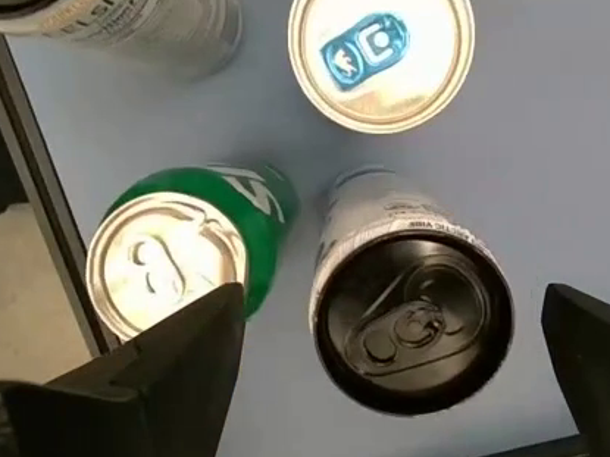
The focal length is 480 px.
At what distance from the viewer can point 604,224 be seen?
0.832 ft

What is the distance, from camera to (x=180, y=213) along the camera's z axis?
0.15 meters

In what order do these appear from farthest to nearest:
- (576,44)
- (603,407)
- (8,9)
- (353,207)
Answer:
(576,44), (353,207), (8,9), (603,407)

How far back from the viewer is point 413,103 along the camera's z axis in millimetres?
134

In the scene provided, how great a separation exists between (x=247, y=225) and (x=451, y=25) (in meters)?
0.09

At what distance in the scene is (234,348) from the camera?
3.84 inches

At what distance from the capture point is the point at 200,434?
83mm

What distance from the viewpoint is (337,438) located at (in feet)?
0.95

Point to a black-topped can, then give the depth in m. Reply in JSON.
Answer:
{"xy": [410, 318], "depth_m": 0.125}

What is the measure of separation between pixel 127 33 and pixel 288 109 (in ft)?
0.40

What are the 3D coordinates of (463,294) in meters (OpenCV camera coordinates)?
(0.042, 0.017, 0.123)

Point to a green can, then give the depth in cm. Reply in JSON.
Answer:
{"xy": [174, 257], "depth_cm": 15.4}

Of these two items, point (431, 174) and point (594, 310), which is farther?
point (431, 174)

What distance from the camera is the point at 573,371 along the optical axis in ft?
0.29

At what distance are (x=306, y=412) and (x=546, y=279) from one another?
16.1cm

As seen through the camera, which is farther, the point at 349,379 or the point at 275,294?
the point at 275,294

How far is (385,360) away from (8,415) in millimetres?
99

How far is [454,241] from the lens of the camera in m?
0.12

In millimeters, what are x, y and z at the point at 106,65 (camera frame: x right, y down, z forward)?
(-104, -86, 261)
